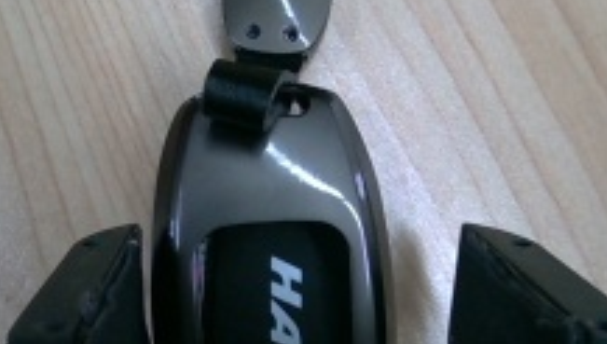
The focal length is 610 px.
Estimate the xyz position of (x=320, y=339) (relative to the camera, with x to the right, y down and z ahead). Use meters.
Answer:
(0.003, 0.028, 0.100)

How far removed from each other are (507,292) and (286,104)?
39mm

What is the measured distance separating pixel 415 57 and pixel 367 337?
0.057 metres

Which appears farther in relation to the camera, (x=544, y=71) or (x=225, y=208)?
(x=544, y=71)

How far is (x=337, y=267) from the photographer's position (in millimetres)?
98

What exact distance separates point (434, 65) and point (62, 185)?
3.02 inches

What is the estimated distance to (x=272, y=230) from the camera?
3.94 inches

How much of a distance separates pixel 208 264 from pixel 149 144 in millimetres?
39

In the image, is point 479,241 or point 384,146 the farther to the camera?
point 384,146

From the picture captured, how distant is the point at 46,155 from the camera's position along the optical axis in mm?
115

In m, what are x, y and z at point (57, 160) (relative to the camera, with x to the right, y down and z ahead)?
(-0.048, -0.002, 0.115)

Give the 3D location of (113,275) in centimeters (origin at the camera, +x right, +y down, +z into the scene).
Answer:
(-2.5, 1.4, 7.8)

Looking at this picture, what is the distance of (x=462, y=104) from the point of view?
12.5cm

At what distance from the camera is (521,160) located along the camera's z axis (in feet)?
0.409

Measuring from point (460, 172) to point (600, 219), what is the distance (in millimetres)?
29

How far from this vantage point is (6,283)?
0.363ft

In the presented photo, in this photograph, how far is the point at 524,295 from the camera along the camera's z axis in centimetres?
7.8

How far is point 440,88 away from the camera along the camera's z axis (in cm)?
12.5

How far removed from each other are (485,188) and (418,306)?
2.7 cm

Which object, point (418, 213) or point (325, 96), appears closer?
point (325, 96)

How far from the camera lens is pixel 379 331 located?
101 mm
